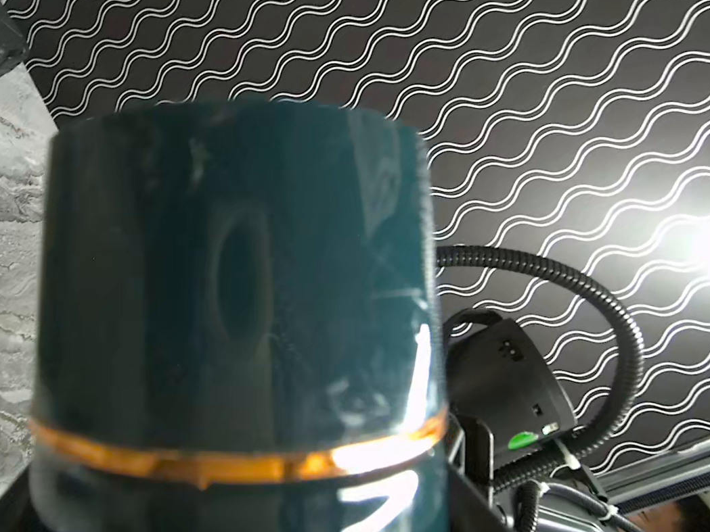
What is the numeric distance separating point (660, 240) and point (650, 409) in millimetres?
212

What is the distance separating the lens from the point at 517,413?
0.286 meters

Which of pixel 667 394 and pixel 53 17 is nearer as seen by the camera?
pixel 53 17

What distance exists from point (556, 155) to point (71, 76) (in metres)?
0.702

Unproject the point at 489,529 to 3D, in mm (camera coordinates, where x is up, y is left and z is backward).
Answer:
(-36, -18, -80)

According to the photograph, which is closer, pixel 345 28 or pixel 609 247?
pixel 345 28

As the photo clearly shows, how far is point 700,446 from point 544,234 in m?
0.325

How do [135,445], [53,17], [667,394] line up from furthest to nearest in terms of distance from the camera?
[667,394] > [53,17] > [135,445]

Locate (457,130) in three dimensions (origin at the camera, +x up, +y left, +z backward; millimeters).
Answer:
(172, -130, -642)

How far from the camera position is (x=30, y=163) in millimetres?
478

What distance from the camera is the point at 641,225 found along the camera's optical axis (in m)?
0.678

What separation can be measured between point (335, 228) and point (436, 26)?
63.1cm

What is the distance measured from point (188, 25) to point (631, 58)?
0.573 meters

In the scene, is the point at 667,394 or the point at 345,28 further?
the point at 667,394

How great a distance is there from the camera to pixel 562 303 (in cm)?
70.4

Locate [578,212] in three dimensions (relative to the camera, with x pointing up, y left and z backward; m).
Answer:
(0.070, -0.275, -0.672)

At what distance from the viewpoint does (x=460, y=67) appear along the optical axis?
0.624m

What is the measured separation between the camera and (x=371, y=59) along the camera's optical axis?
2.027 ft

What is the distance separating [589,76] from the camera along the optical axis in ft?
2.073

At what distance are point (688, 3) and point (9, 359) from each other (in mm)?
827

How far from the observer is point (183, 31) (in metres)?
0.599

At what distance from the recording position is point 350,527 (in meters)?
0.065

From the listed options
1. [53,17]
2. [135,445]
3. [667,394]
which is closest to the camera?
[135,445]
